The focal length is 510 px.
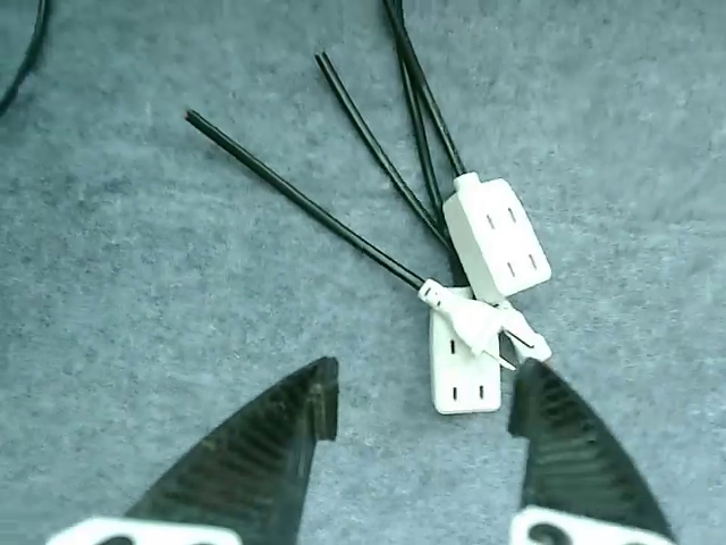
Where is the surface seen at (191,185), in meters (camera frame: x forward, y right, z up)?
(0.238, -0.086, 0.041)

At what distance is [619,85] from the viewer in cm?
23.7

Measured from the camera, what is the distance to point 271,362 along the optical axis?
25.0cm

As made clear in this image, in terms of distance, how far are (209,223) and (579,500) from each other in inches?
7.92

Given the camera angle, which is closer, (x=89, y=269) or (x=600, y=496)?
(x=600, y=496)

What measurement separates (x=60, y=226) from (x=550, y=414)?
232 millimetres

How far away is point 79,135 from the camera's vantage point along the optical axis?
0.234 metres

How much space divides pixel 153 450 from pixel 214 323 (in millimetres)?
72

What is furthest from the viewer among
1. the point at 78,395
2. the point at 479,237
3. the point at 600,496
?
the point at 78,395

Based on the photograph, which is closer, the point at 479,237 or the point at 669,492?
the point at 479,237

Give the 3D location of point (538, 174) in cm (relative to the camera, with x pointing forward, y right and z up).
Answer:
(24.1, 7.6, 4.6)

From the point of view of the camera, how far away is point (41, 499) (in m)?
0.256

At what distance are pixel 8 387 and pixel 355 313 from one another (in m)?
0.173

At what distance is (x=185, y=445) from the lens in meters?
0.255

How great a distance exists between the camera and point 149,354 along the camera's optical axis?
24.8cm

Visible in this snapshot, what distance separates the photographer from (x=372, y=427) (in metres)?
0.256

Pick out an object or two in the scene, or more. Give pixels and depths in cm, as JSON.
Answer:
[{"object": "loose two-prong plug", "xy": [477, 323], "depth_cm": 21.8}]

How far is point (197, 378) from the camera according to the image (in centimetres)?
25.0
